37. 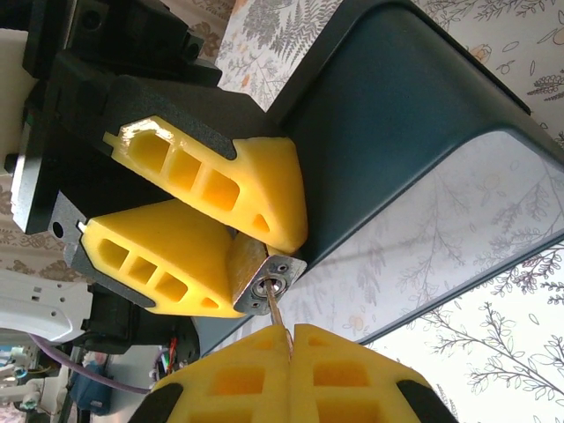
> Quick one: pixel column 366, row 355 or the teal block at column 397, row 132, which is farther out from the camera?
teal block at column 397, row 132
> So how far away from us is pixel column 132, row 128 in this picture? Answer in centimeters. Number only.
9.8
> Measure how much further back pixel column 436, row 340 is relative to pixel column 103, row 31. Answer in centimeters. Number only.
9.4
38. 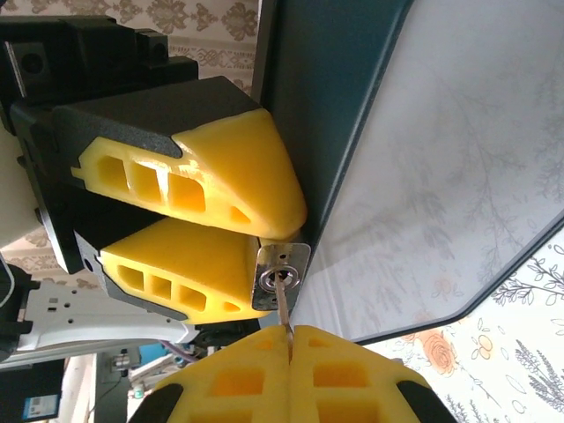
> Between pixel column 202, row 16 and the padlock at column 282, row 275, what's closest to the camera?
padlock at column 282, row 275
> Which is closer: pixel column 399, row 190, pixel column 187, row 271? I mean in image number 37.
pixel column 399, row 190
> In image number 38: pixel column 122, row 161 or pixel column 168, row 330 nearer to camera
pixel column 122, row 161
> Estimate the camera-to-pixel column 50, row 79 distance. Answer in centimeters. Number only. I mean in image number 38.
10.9
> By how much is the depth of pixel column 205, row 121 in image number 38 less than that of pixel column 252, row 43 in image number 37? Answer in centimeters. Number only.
42.8
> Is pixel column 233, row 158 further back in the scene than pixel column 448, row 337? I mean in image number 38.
No
